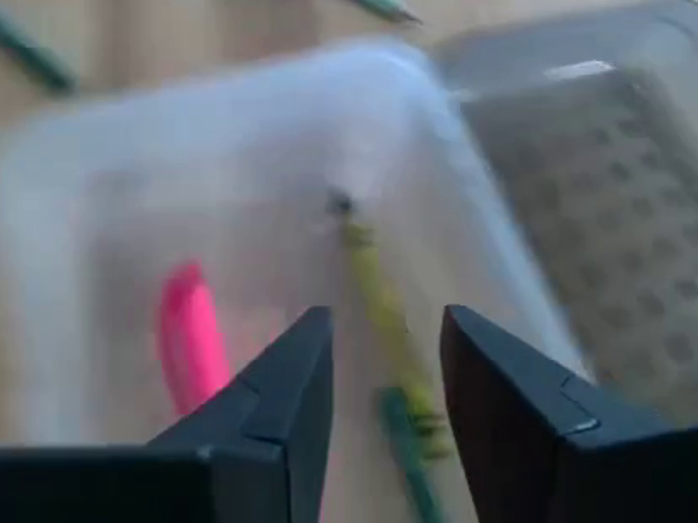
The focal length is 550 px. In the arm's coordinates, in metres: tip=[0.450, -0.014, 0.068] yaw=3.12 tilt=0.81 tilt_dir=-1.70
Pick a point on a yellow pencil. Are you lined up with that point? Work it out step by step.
Yellow pencil: at (379, 320)
Where the gripper would land, going straight down: (342, 388)
Offset right in the image: about 0.013 m
Offset up in the image: about 0.022 m
Image right, in the arm's axes = (cos(yaw), sin(yaw)) = (cos(3.12), sin(3.12)) = (-1.000, 0.022)
Image up, in the arm's axes = (-sin(yaw), cos(yaw)) = (-0.022, -1.000)
Move = offset right * image right + offset up * image up = 0.013 * (-1.000, 0.022) + 0.022 * (-0.022, -1.000) = (-0.013, -0.022) m
New position = tip + move = (0.450, -0.014) + (-0.013, -0.022) = (0.437, -0.036) m
Distance to move = sqrt((-0.013)^2 + (-0.022)^2) = 0.026 m
Lined up (within 0.02 m)? 0.026 >= 0.02, so no
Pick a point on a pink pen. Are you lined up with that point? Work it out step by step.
Pink pen: at (185, 357)
Where the gripper would land, going straight down: (342, 388)
Offset right in the image: about -0.047 m
Offset up in the image: about 0.006 m
Image right, in the arm's axes = (cos(yaw), sin(yaw)) = (cos(3.12), sin(3.12)) = (-1.000, 0.022)
Image up, in the arm's axes = (-sin(yaw), cos(yaw)) = (-0.022, -1.000)
Move = offset right * image right + offset up * image up = -0.047 * (-1.000, 0.022) + 0.006 * (-0.022, -1.000) = (0.047, -0.007) m
New position = tip + move = (0.450, -0.014) + (0.047, -0.007) = (0.497, -0.021) m
Distance to move = sqrt(0.047^2 + (-0.007)^2) = 0.048 m
Lined up (within 0.02 m)? 0.048 >= 0.02, so no
